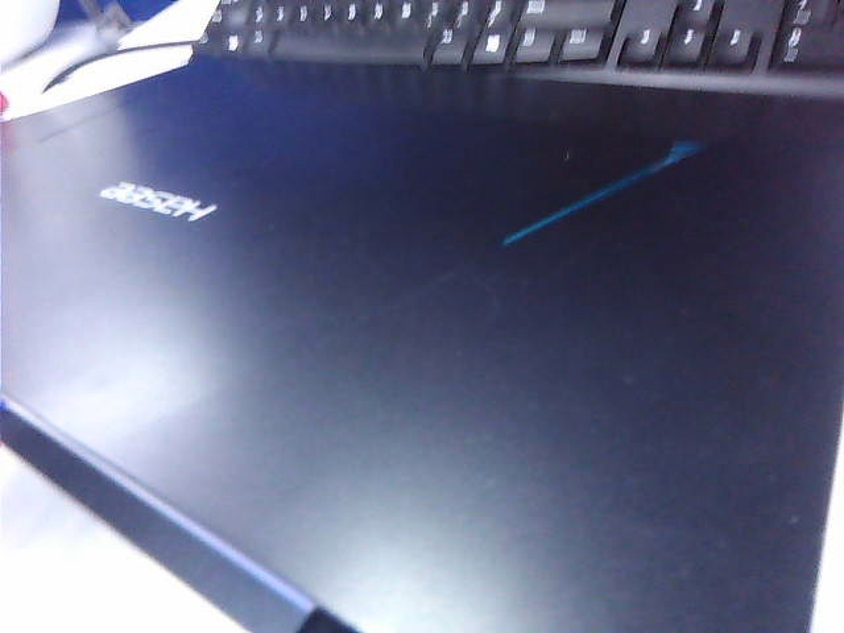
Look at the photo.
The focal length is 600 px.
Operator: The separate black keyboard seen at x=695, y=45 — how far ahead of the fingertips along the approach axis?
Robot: 229 millimetres
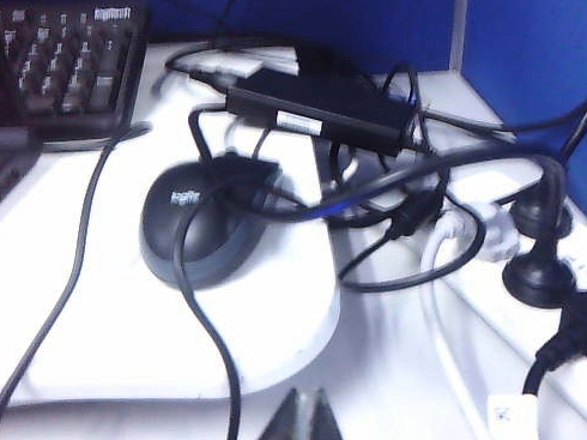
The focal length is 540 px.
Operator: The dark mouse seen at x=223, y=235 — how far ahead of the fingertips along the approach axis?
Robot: 136 millimetres
